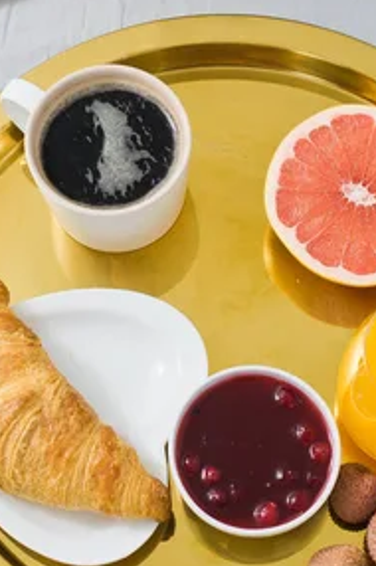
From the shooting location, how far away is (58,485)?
36.7 inches

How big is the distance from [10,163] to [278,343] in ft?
0.93

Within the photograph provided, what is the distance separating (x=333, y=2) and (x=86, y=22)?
0.23 metres

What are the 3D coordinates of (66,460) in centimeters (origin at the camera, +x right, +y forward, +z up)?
(-9, 93, -13)

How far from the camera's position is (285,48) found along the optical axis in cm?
112

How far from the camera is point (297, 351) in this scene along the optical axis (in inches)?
40.5

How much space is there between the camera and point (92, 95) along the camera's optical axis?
39.6 inches

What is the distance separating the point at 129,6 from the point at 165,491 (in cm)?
47

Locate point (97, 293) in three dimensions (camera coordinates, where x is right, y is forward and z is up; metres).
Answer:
(-0.07, 1.02, -0.01)

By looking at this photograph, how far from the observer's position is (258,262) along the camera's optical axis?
1.06 metres

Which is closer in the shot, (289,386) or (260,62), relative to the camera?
(289,386)

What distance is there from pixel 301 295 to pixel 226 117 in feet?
0.60

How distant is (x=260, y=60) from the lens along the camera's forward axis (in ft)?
3.72

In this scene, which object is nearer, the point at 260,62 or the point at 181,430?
the point at 181,430

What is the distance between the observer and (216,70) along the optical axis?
1135 mm

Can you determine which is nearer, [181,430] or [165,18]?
[181,430]

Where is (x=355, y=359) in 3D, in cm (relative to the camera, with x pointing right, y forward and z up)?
(13, 97, -6)

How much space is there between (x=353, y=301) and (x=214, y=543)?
0.23 meters

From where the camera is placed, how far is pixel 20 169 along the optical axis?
1.10 metres

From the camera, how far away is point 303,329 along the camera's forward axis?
3.40 ft

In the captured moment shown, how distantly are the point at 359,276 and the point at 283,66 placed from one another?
0.24m
